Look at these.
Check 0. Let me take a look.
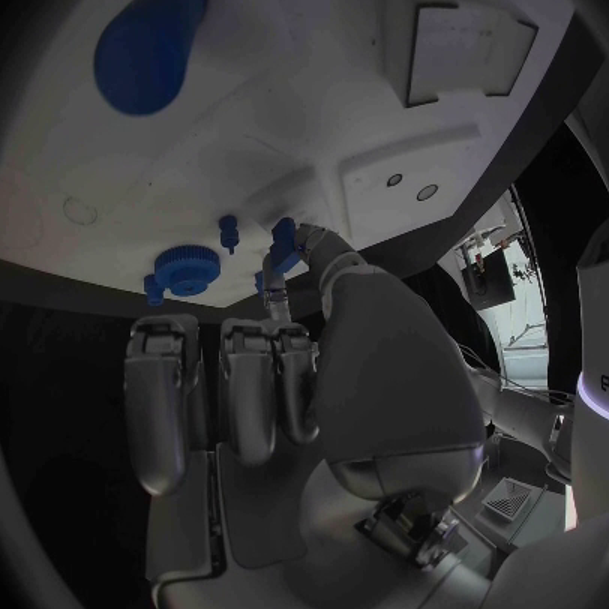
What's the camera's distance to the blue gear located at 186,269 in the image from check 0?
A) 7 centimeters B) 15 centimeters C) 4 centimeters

B)

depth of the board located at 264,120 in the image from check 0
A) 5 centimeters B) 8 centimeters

B)

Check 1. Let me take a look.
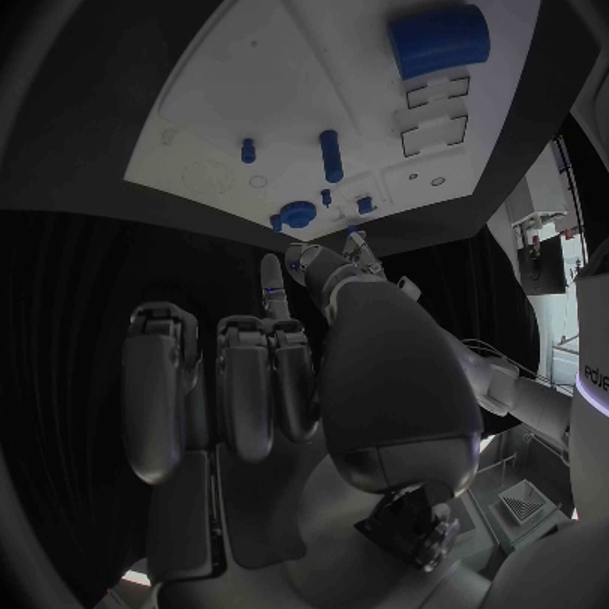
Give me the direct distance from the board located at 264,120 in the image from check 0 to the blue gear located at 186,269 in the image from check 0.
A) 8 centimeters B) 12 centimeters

B)

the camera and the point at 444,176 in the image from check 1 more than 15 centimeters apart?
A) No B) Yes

B)

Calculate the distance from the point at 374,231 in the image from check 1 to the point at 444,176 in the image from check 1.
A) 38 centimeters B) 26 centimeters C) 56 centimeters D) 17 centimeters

B)

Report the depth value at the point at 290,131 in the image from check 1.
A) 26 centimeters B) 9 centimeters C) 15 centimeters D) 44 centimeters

C)

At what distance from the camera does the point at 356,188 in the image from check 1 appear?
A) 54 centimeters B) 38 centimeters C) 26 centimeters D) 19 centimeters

C)

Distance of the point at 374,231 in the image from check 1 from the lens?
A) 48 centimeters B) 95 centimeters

A)

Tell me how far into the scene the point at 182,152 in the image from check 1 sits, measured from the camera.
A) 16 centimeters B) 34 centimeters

A)

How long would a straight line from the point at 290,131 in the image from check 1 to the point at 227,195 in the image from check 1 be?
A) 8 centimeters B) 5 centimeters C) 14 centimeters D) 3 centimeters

C)

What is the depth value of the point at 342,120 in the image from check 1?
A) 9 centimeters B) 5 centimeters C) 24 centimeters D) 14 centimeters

D)

